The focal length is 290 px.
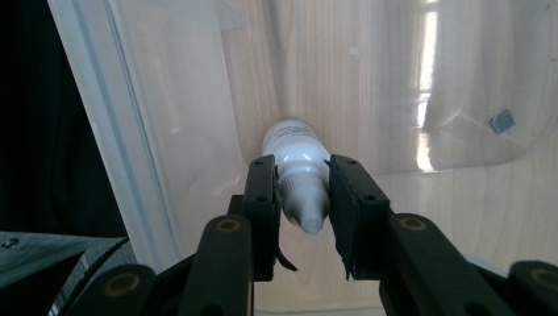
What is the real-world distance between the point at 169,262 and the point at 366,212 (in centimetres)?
17.4

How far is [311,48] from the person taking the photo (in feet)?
0.489

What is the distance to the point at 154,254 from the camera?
0.199 m

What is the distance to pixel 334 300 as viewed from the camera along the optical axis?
0.207 metres

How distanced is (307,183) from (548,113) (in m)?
0.154

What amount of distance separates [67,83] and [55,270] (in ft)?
0.921

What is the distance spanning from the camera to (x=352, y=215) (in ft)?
0.243

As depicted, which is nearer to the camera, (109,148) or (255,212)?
(255,212)

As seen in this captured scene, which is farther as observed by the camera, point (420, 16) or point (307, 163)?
point (420, 16)

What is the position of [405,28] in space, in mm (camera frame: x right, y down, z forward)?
(64, -65, 144)

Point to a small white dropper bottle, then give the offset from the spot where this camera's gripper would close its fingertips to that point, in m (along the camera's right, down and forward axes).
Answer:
[296, 153], offset (-0.002, -0.008, -0.009)

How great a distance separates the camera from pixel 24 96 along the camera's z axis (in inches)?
7.86

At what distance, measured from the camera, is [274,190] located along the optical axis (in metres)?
0.084

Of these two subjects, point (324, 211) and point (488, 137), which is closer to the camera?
point (324, 211)

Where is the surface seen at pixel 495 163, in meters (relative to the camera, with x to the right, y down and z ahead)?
(0.127, 0.004, 0.166)

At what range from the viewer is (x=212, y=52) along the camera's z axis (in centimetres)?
15.2

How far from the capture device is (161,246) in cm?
19.7

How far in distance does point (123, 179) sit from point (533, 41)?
241 millimetres
